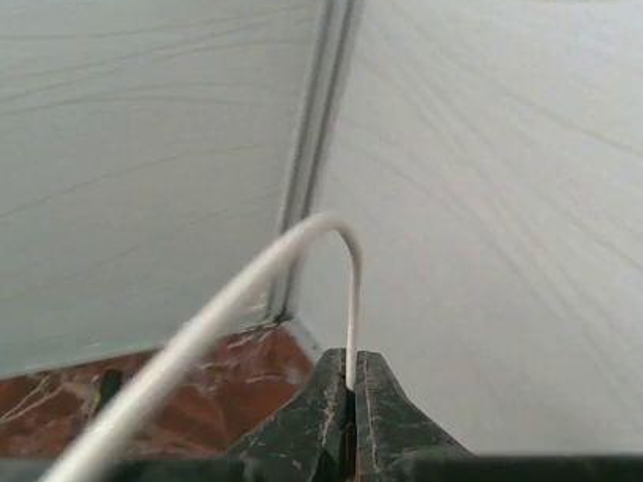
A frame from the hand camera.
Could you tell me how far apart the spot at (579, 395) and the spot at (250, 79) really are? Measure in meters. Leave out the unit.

0.454

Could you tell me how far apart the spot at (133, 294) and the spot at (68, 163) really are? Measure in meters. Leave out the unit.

0.183

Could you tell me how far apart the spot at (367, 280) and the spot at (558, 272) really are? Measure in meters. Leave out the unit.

0.269

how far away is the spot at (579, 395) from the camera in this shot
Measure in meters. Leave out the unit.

0.468

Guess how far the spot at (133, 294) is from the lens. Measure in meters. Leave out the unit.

0.742

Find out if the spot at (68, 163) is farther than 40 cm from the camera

Yes

